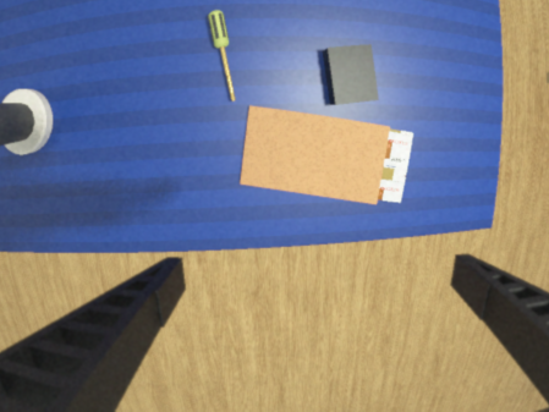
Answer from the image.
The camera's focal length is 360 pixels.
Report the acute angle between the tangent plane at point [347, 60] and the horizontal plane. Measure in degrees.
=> 0
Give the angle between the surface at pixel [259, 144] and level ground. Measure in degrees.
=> 12
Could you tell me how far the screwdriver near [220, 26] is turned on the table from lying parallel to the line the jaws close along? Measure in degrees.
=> 79
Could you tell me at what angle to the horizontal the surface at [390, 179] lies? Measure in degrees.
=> 0
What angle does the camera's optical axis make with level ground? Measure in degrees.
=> 73
